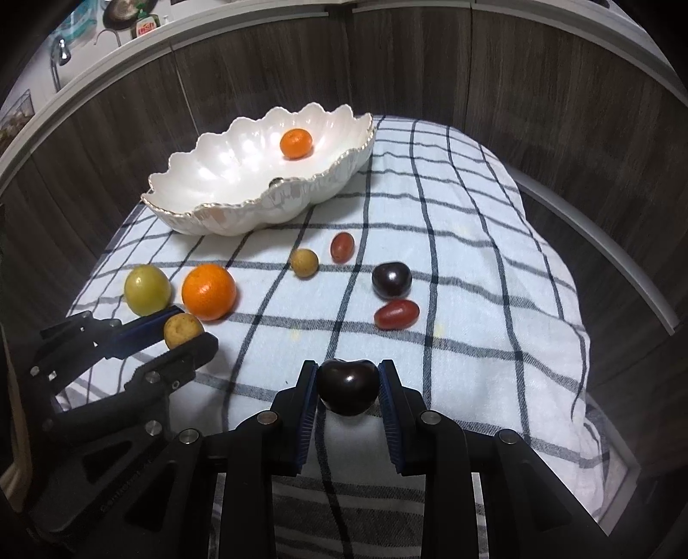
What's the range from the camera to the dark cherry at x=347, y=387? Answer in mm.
Approximately 107 mm.
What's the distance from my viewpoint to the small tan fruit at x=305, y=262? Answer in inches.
Depth: 7.8 in.
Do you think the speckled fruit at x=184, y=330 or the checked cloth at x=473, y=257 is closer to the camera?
Looks like the speckled fruit.
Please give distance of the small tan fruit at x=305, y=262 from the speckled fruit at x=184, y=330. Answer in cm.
About 10.3 cm.
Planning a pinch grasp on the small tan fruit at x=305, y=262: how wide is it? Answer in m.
That'd be about 0.023 m.
